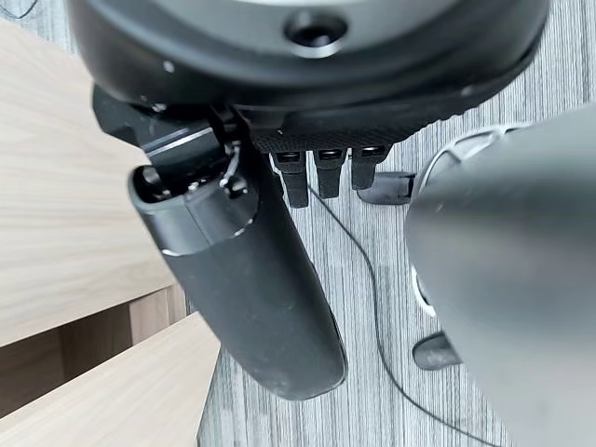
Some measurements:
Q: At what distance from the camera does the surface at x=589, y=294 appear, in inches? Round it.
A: 3 inches
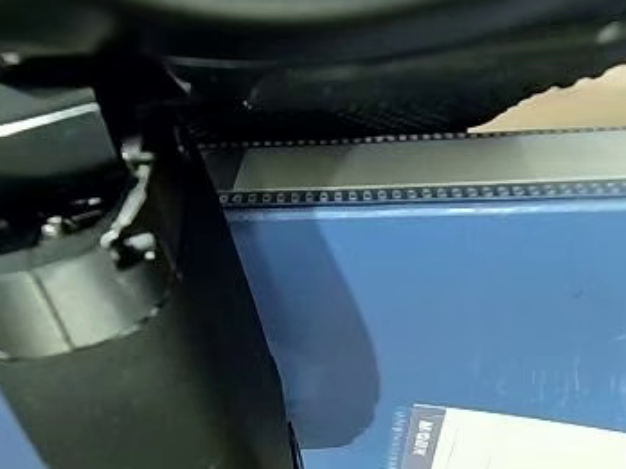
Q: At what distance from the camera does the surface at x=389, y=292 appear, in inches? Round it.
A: 3 inches
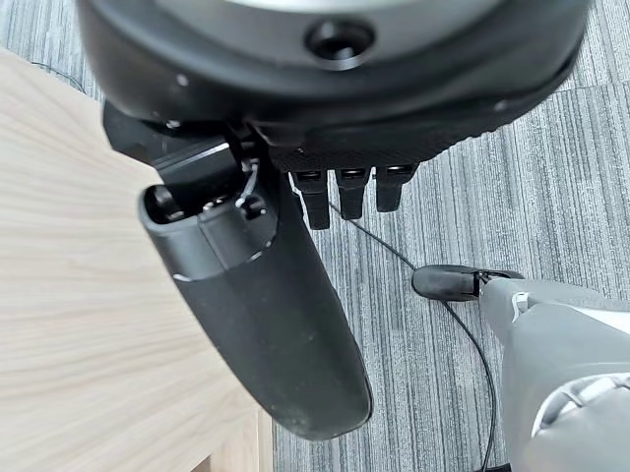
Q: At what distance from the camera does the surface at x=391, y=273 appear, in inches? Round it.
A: 23 inches
